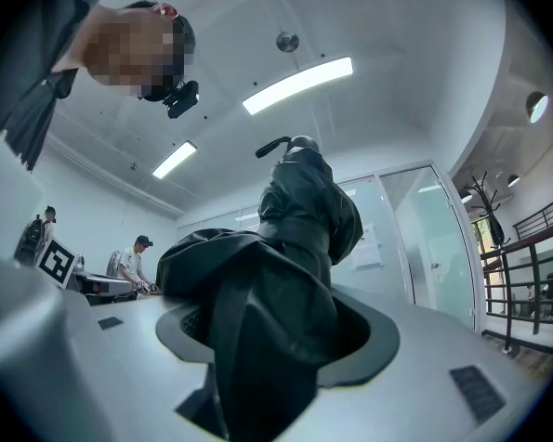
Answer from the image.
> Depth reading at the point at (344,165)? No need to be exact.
Somewhere near 6ft.
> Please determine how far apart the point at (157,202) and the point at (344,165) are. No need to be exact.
It comes to 13ft.
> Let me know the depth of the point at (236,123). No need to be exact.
The depth is 7ft.
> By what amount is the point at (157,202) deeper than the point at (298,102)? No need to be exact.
The gap is 3ft.
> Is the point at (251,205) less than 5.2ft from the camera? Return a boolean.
false
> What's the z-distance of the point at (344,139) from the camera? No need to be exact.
I'd say 6ft.
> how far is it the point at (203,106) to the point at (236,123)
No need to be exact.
Estimated: 2ft.
